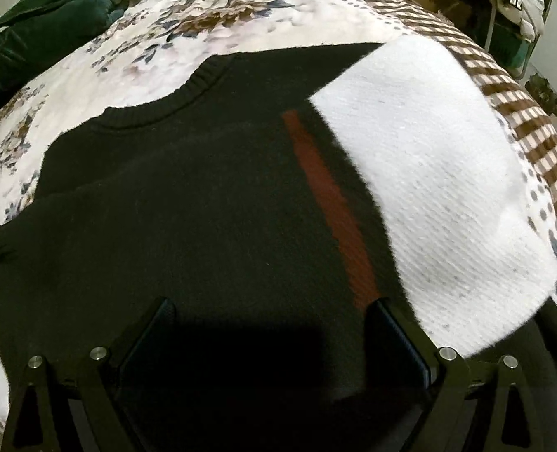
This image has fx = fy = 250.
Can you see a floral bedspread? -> Yes.
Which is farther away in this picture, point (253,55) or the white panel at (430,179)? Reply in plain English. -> I'd go with point (253,55).
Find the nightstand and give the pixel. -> I can't find the nightstand in this picture.
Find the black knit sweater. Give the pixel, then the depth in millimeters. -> (189,217), 141 mm
